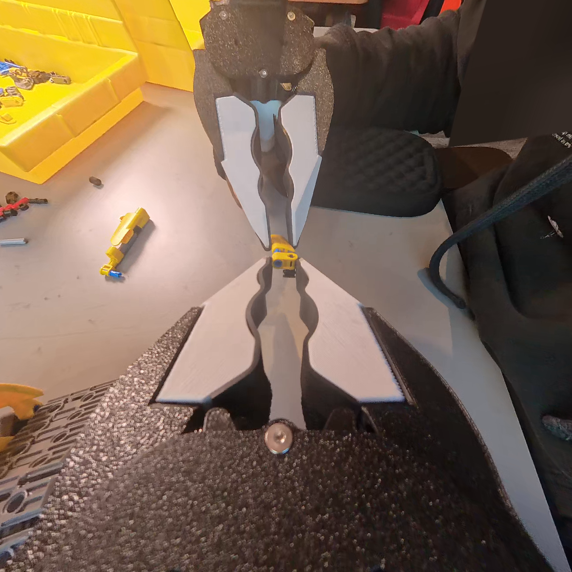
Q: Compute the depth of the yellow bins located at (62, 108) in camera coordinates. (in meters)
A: 0.240 meters.
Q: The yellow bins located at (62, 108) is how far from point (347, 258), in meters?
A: 0.320 meters.
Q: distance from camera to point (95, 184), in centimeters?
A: 26.2 centimeters.
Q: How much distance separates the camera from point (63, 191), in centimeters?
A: 25.9 centimeters.
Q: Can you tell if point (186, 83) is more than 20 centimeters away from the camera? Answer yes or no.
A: Yes.
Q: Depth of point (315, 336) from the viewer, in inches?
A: 3.3 inches.
